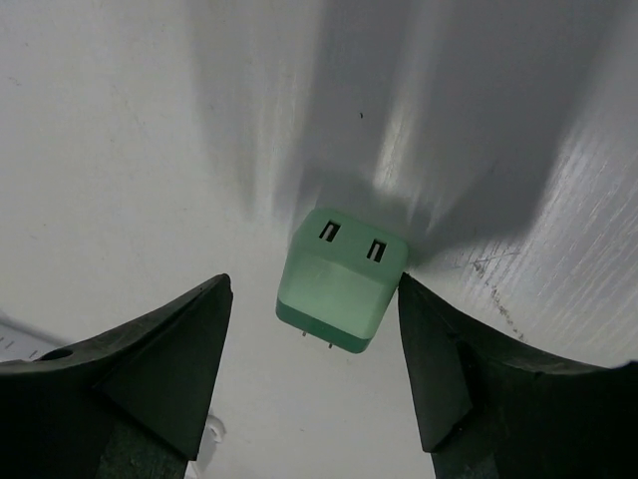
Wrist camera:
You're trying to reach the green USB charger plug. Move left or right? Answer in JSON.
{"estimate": "right"}
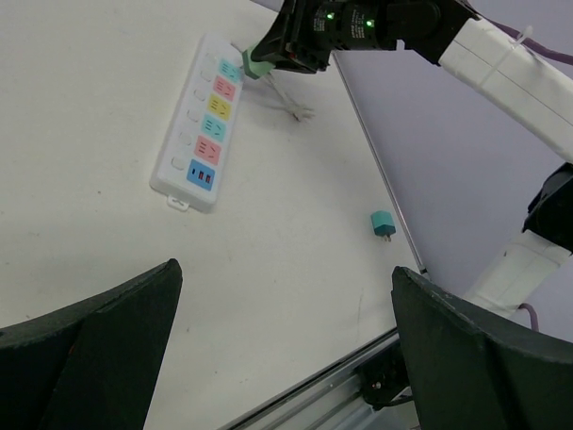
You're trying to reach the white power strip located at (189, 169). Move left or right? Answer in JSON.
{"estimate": "left"}
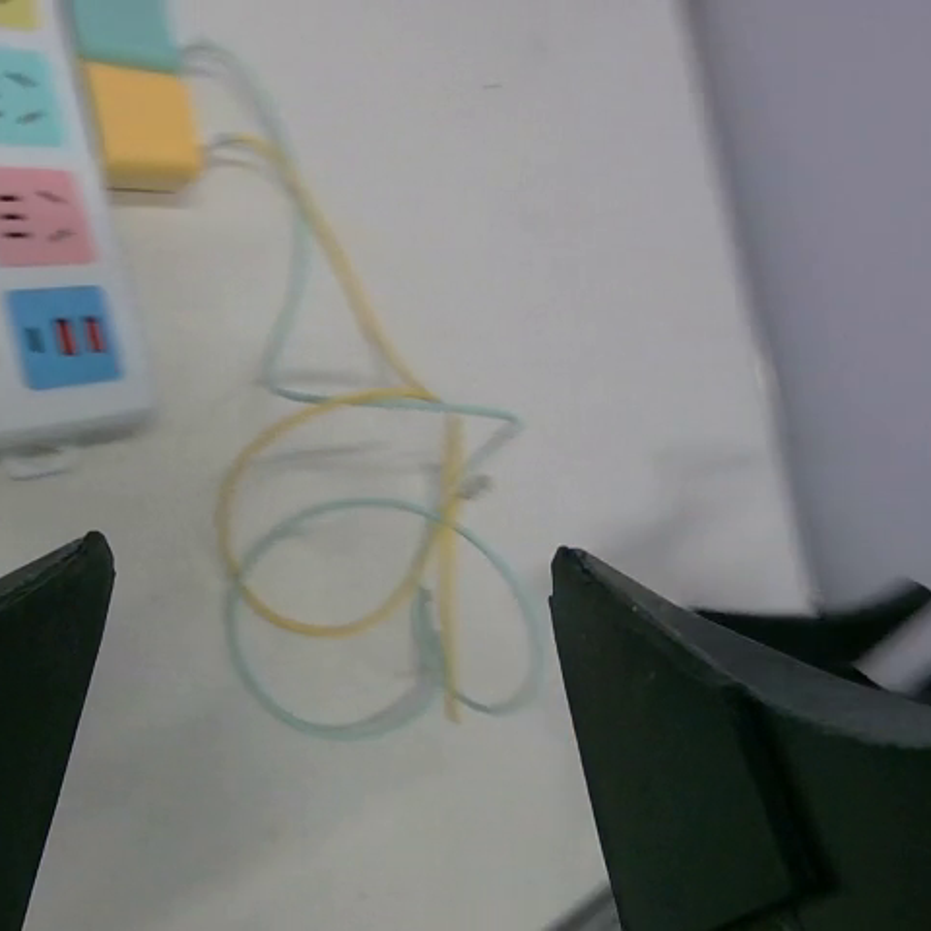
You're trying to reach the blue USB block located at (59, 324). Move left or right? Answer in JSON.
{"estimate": "left"}
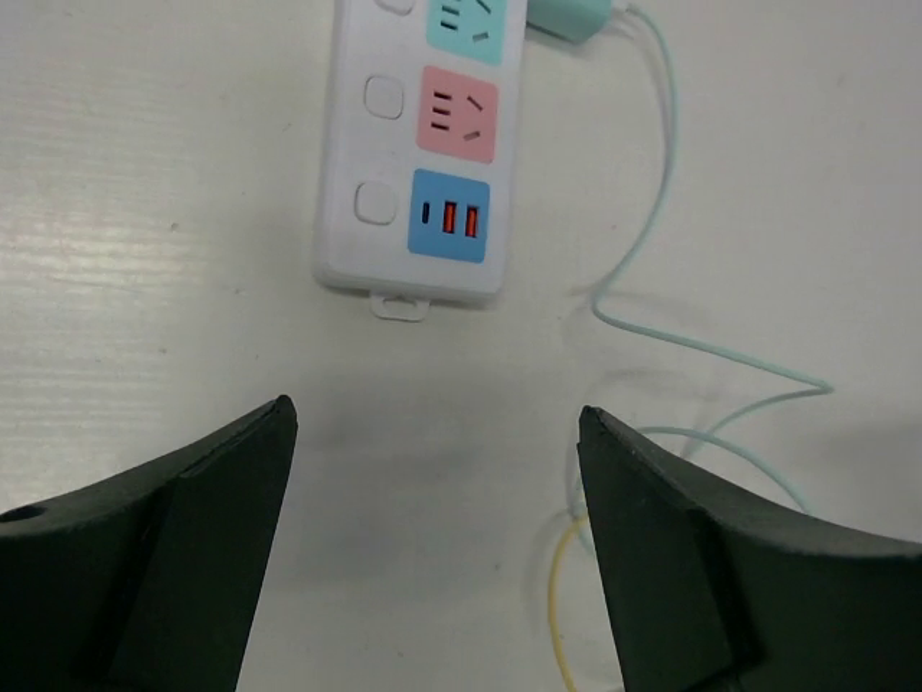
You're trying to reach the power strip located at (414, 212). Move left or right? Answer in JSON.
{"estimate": "left"}
